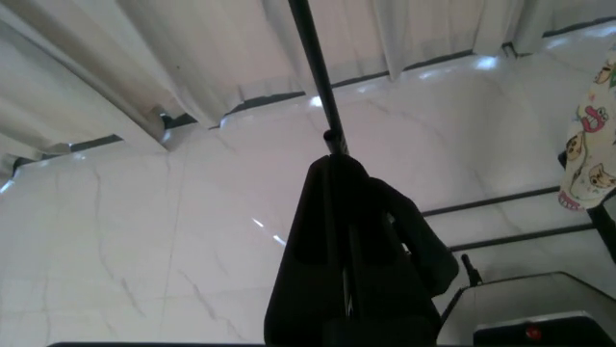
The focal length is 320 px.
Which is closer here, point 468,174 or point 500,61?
point 468,174

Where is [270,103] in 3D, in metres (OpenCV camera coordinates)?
(-0.185, -0.374, 1.619)

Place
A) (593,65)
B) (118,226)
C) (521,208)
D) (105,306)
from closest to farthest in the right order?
(521,208) → (593,65) → (105,306) → (118,226)

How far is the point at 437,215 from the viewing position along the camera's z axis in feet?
3.779

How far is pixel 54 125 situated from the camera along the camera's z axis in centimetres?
162.6

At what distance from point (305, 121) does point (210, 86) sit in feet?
1.623

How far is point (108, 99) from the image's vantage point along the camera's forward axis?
1.384 m

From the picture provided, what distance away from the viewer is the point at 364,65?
4.793ft

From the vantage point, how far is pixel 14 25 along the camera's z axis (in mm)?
1043

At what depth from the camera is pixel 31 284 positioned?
5.076 feet

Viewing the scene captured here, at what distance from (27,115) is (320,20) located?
59.70 inches

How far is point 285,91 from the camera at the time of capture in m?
1.568

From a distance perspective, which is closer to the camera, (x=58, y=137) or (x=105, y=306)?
(x=105, y=306)

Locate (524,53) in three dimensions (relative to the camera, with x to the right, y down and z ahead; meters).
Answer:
(0.942, -0.531, 1.336)

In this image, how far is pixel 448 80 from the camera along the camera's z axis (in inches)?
54.84

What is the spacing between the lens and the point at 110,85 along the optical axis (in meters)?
1.386

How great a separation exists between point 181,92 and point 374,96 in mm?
886

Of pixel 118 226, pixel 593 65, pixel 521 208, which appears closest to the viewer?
pixel 521 208

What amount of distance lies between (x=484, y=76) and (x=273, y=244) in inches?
45.67

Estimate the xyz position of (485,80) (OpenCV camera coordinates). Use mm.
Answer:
(775, -413, 1340)

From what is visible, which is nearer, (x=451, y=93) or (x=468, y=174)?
(x=468, y=174)

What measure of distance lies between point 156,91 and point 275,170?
713mm
